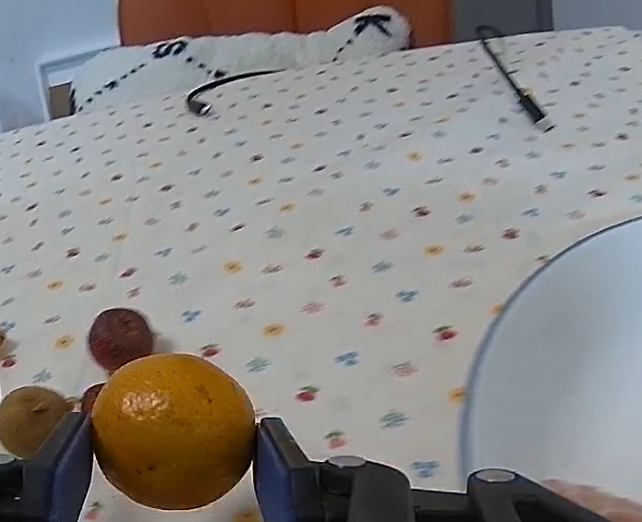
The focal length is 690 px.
Question: How far do you reckon the surface at (x=359, y=188) is from the surface at (x=39, y=40) in millimeters? Answer in JSON.
Answer: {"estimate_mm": 1552}

Question: For the log: distance between the surface at (x=47, y=2) and the surface at (x=545, y=409) in millimeters? Answer in JSON.
Answer: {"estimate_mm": 1710}

Question: I'd like the distance from the camera to the surface at (x=359, y=188). Give it in millimeters. Answer in JSON.
Answer: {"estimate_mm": 349}

Question: What's the depth of the surface at (x=39, y=40) in this frame in millimeters? Answer in JSON.
Answer: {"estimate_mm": 1609}

Question: The surface at (x=623, y=288) — depth in millimeters? Answer in JSON.
Answer: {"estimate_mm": 214}

Question: how far behind the surface at (x=521, y=471), depth-wise, is the surface at (x=610, y=212) in millimeters? Answer in JSON.
Answer: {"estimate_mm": 135}

